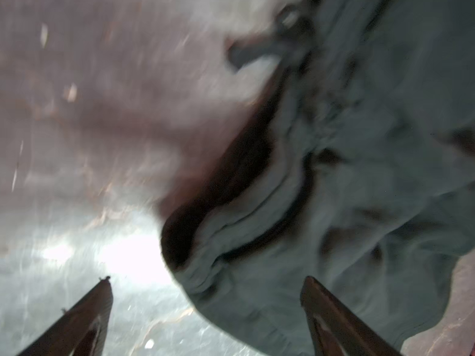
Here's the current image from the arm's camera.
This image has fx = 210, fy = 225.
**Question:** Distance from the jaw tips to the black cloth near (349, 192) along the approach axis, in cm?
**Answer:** 9.0 centimetres.

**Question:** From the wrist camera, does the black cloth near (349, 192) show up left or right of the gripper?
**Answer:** The black cloth near (349, 192)? right.

